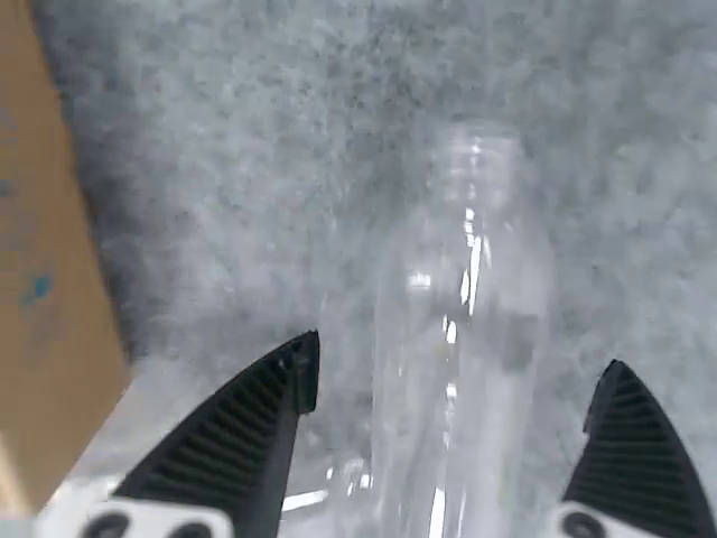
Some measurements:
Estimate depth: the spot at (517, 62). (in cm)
12.0 centimeters
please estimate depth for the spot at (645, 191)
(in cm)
13.2 centimeters
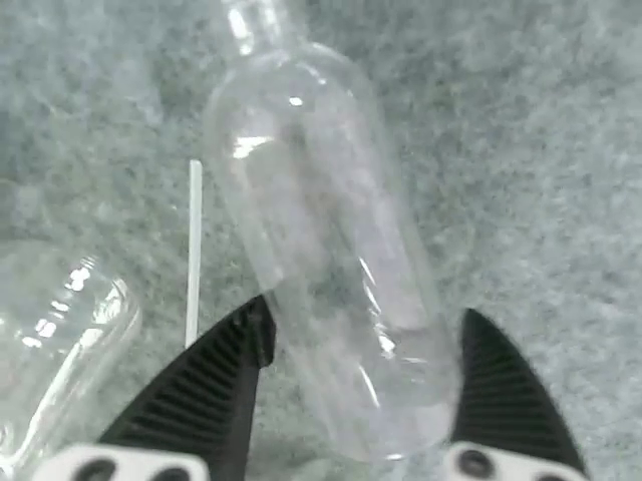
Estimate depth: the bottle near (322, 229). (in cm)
12.4 centimeters
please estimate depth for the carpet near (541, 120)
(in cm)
13.1 centimeters
